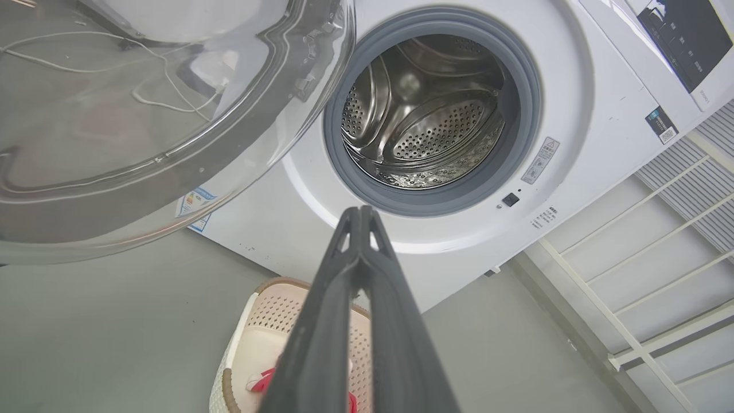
How far is the spot at pixel <565, 190> from where the picture was taken?
(A) 303 mm
(B) 485 mm

(B) 485 mm

Compute the depth of the spot at pixel <233, 381> in camera coordinates.
(A) 474 mm
(B) 792 mm

(A) 474 mm

How far does the camera sit from the spot at pixel <237, 263>?
(A) 423 mm
(B) 648 mm

(B) 648 mm

